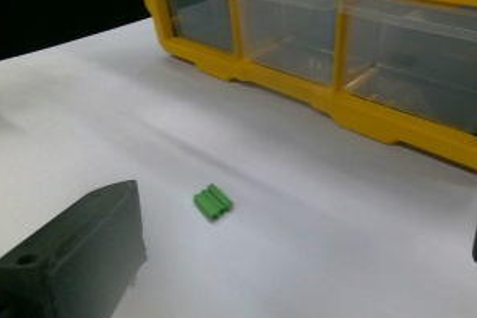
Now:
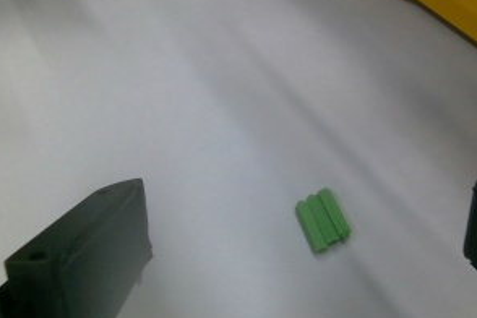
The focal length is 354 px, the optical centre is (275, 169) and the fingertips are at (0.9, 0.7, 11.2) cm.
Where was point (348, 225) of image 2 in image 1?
[231, 201]
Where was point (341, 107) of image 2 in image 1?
[217, 144]
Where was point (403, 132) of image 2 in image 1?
[260, 150]
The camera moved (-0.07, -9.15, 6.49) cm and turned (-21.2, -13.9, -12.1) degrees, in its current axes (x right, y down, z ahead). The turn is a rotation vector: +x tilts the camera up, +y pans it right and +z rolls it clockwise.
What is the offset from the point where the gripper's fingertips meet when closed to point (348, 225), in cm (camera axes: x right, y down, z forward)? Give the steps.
Match in image 1: (231, 201)
Lens distortion: small
Corrected for the turn = (231, 201) rotated by (21.2, 13.9, 12.1) degrees = (326, 67)
Disparity in y = 67 - 225 = -158 px
Pixels from centre = 67 - 169 = -102 px
Depth = (focal length · move down - pixels from centre · move ahead) / disparity = (354 · (-9.15) - (-102) · 6.49) / (-158) = (-3239.1 - (-661.98)) / (-158) = -2577.12 / (-158) = 16.3 cm
Right of the camera = (x - centre x) · depth / focal length = (348 - 275) · 16.3 / 354 = 3.4 cm
Down from the camera = (y - centre y) · depth / focal length = (225 - 169) · 16.3 / 354 = 2.6 cm
Offset = (right, down, depth) - fingertips = (3.4, 2.6, 16.3) - (0.9, 0.7, 11.2) = (2.5, 1.9, 5.1) cm
Would closing now pinch that exact spot? no
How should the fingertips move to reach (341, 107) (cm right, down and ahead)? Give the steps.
Match in image 1: (217, 144)
Lens distortion: small
Corrected for the turn = (217, 144) rotated by (21.2, 13.9, 12.1) degrees = (324, 0)
Disparity in y = 0 - 107 = -107 px
Pixels from centre = 0 - 169 = -169 px
Depth = (focal length · move down - pixels from centre · move ahead) / disparity = (354 · (-9.15) - (-169) · 6.49) / (-107) = (-3239.1 - (-1096.81)) / (-107) = -2142.29 / (-107) = 20.0 cm
Right of the camera = (x - centre x) · depth / focal length = (341 - 275) · 20.0 / 354 = 3.7 cm
Down from the camera = (y - centre y) · depth / focal length = (107 - 169) · 20.0 / 354 = -3.5 cm
Offset = (right, down, depth) - fingertips = (3.7, -3.5, 20.0) - (0.9, 0.7, 11.2) = (2.8, -4.2, 8.8) cm
Would closing now pinch that exact spot? no
